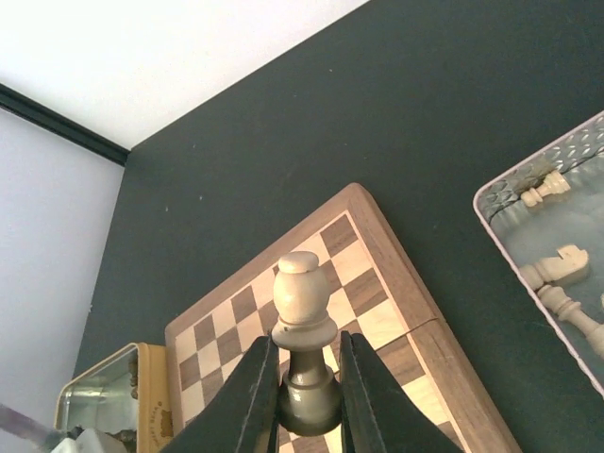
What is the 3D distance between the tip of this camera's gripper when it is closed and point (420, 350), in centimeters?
18.3

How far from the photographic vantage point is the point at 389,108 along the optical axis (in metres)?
0.377

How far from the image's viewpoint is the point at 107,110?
0.702 meters

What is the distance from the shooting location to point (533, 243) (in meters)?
0.251

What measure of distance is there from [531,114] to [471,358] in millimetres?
192

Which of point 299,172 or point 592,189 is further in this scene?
point 299,172

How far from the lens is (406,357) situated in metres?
0.256

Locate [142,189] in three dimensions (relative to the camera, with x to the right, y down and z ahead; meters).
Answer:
(-0.285, -0.070, 0.671)

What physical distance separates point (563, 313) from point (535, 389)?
5.1 cm

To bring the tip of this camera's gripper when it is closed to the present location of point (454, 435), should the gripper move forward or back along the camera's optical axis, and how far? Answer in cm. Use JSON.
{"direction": "forward", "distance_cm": 12.7}

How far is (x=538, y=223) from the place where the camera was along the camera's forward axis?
25.4 centimetres

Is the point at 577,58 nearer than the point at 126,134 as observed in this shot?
Yes

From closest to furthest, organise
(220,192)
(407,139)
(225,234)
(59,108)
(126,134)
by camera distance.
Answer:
1. (407,139)
2. (225,234)
3. (220,192)
4. (59,108)
5. (126,134)

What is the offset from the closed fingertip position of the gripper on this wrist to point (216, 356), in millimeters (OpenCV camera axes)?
(-85, 96, 276)

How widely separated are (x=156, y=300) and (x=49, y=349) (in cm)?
28.9

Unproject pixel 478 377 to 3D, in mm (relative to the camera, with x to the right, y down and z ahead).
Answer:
(117, 98, 239)

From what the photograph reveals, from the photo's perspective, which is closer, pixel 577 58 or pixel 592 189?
pixel 592 189

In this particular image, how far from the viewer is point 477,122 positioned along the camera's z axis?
0.311 meters

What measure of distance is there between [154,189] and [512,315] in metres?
0.572

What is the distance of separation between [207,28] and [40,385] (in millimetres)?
639

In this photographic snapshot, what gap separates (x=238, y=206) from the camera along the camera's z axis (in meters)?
0.475

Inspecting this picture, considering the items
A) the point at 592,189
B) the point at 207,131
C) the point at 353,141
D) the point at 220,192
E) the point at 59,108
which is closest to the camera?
the point at 592,189

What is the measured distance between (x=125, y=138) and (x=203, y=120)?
0.843ft

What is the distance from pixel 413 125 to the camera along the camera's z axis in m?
0.350

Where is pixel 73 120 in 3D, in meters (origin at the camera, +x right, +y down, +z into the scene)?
(-0.449, -0.214, 0.729)

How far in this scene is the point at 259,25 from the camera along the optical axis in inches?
20.80

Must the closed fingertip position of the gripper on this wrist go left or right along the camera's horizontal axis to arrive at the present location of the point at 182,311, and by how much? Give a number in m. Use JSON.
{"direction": "left", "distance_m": 0.150}
